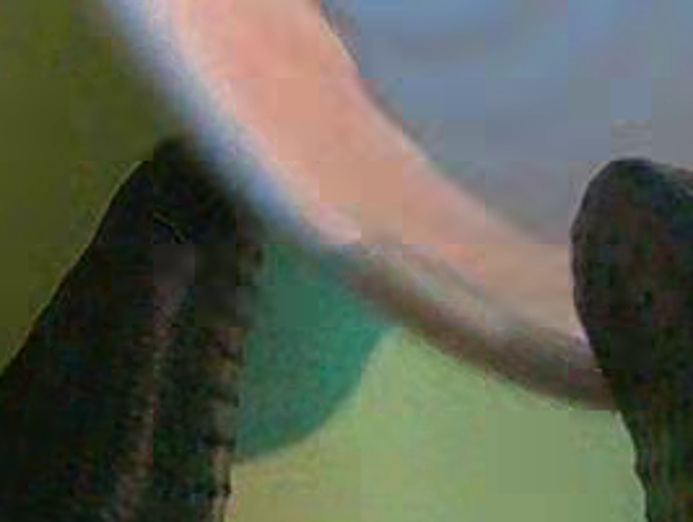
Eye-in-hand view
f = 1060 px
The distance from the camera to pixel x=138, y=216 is 0.078m.
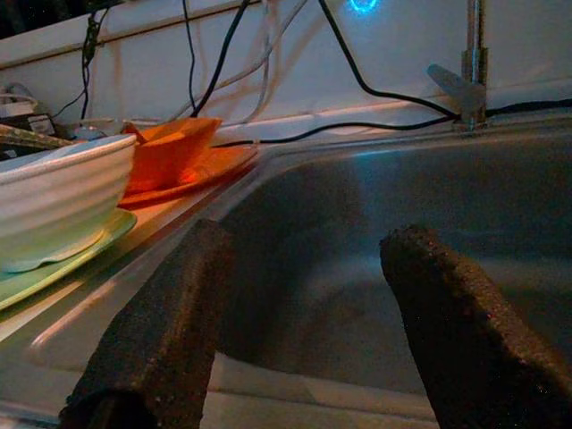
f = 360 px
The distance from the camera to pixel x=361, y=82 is 0.476m.
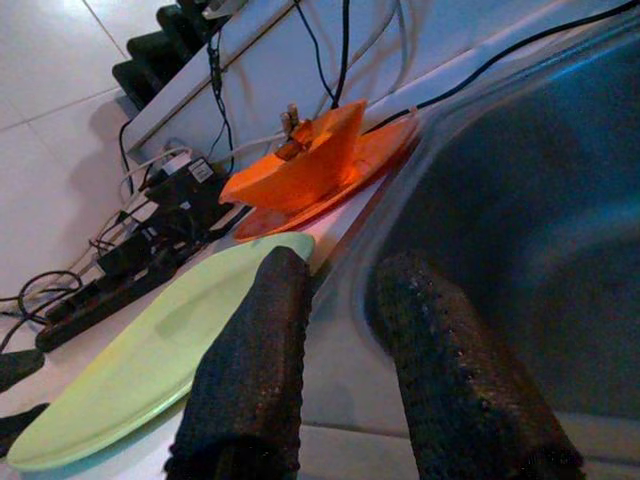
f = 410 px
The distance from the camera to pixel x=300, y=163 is 0.359m.
